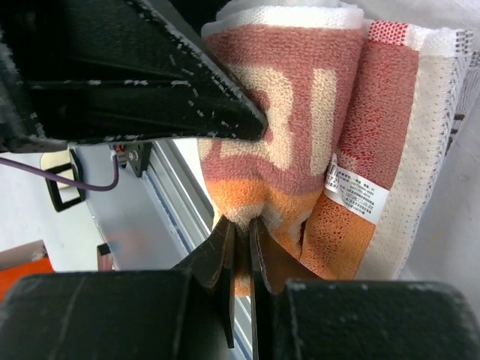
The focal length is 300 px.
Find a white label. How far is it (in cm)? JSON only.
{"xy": [350, 190], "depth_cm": 12.1}
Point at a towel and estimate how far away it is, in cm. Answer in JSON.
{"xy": [412, 67], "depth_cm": 9.8}
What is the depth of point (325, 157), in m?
0.118
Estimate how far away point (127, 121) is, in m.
0.109
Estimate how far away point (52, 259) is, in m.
2.418
